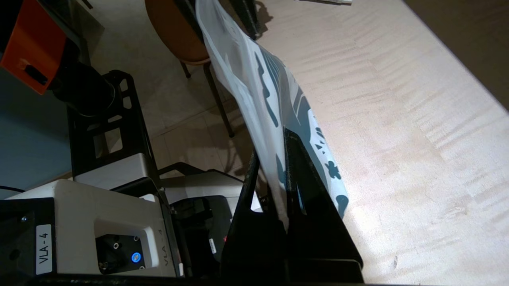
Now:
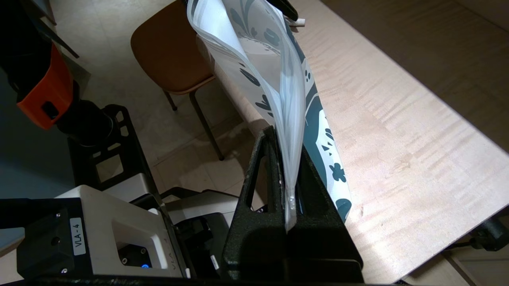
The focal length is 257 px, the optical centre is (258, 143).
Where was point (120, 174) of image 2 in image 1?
[118, 151]
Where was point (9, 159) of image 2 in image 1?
[11, 113]
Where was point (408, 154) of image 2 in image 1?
[466, 195]
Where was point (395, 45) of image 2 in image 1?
[469, 43]
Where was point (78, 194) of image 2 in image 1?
[51, 192]
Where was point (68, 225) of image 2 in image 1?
[33, 235]
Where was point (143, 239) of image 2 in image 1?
[135, 231]
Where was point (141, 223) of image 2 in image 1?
[132, 215]
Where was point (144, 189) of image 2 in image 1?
[143, 171]
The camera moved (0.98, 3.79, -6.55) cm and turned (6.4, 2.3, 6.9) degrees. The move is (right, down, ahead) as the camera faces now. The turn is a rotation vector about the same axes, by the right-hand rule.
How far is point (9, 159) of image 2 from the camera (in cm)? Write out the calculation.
Same point in image 1: (11, 113)
Lens distortion: too large to triangulate
Depth by eye ~ 82.6 cm
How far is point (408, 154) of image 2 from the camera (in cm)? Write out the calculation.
Same point in image 1: (466, 195)
Lens distortion: small
Corrected for the turn = (466, 195) rotated by (-6.4, -2.3, -6.9) degrees = (460, 199)
Disparity in x = 460 - 408 = 52 px
Pixels from centre = 460 - 258 = 202 px
Depth = (focal length * move right - pixels from centre * move ahead) / disparity = (257 * 0.98 - 202 * (-6.55)) / 52 = (251.86 - (-1323.1)) / 52 = 1574.96 / 52 = 30.3 cm
